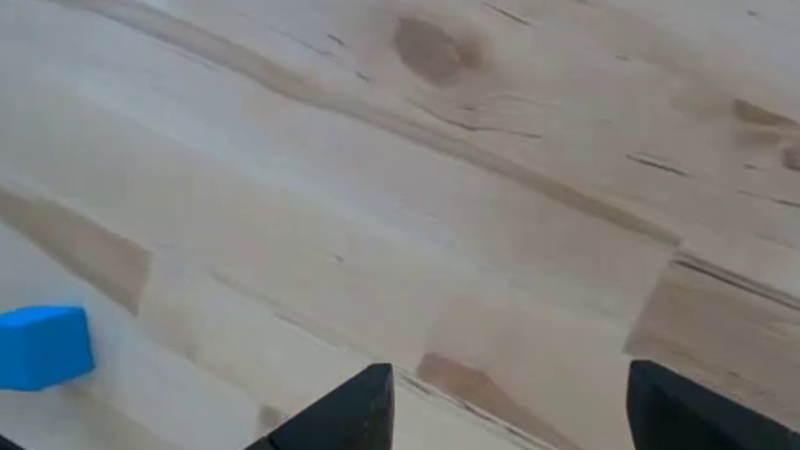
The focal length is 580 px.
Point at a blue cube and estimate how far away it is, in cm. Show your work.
Pixel: (32, 353)
Edges: (24, 309), (40, 389)
Apparent size = √((40 − 24)² + (389 − 309)²) = 82 px
True size ≈ 3.5 cm
Distance = focal length × true size ÷ apparent size = 580 × 3.5 ÷ 82 = 24.8 cm
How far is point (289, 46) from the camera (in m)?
0.21
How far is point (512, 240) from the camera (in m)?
0.20
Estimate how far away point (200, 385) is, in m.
0.25
